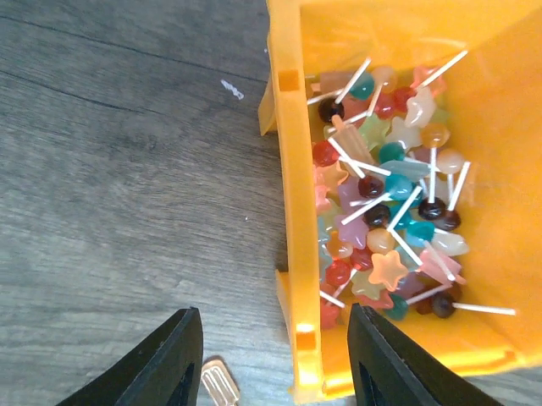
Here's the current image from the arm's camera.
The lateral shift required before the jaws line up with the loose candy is 3.3 centimetres to the left.
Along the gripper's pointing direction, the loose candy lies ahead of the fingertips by 5.8 centimetres.
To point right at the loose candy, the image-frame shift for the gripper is down.
